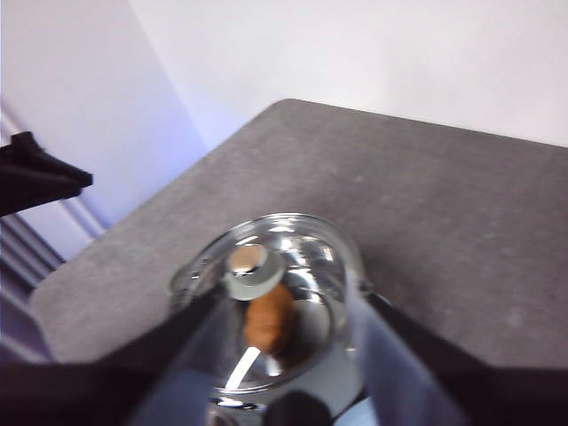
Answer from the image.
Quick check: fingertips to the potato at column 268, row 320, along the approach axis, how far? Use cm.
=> about 27.9 cm
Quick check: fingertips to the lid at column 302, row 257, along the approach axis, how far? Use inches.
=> about 14.5 in
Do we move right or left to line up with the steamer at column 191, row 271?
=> left
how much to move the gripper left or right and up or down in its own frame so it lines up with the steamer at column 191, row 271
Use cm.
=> left by 13.1 cm; down by 19.1 cm
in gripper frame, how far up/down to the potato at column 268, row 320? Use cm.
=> down by 22.0 cm
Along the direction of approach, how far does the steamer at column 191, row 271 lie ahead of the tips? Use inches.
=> about 13.7 in
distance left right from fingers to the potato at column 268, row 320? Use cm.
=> left by 2.6 cm
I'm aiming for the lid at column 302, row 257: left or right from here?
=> right
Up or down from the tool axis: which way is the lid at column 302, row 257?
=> down
